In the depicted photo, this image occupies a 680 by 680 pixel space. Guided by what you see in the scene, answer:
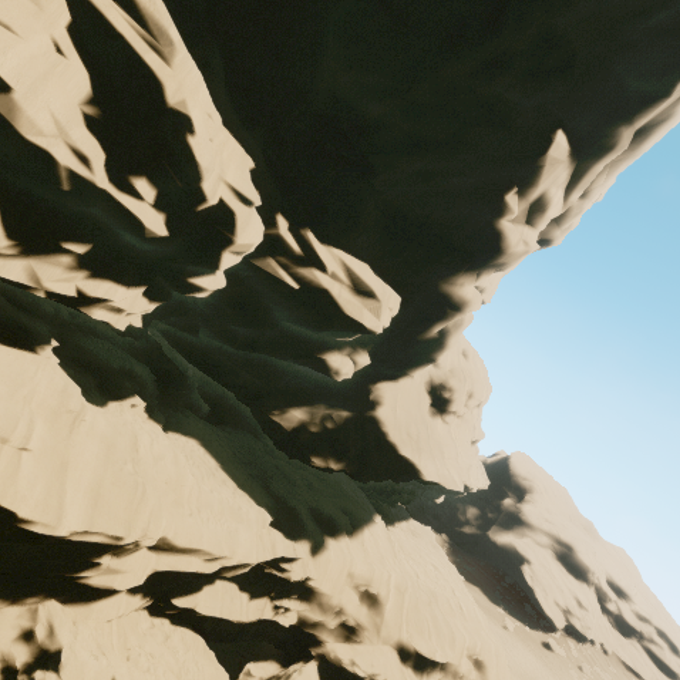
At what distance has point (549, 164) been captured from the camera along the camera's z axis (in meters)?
19.7

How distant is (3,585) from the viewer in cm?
1255

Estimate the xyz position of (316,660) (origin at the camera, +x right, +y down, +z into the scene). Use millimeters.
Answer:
(-1008, 14726, 21563)

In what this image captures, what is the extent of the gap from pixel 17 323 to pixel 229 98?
29.0 feet

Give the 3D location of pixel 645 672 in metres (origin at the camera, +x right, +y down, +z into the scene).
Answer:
(40.59, 43.93, 60.10)

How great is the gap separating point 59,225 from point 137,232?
164cm

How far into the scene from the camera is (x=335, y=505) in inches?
1060

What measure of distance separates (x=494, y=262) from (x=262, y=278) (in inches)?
465

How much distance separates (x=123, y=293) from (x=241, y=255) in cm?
364

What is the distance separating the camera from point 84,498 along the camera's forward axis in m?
11.8

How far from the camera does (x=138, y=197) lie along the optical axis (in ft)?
35.1

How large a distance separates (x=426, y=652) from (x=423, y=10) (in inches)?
1111

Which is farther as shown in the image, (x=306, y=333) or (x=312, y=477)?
(x=312, y=477)

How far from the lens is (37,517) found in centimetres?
1036

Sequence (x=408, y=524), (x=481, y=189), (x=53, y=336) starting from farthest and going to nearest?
(x=408, y=524) > (x=481, y=189) > (x=53, y=336)

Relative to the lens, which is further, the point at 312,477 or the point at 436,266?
the point at 312,477

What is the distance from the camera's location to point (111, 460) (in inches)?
533

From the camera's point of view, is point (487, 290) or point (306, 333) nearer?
point (306, 333)

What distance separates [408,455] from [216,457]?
9356 millimetres

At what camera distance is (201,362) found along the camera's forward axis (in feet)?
81.4

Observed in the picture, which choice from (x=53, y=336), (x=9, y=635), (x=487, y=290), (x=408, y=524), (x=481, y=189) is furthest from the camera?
(x=408, y=524)

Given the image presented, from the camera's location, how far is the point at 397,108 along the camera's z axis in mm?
17229

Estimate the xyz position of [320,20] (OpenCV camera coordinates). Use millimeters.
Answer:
(-619, -10889, 15166)
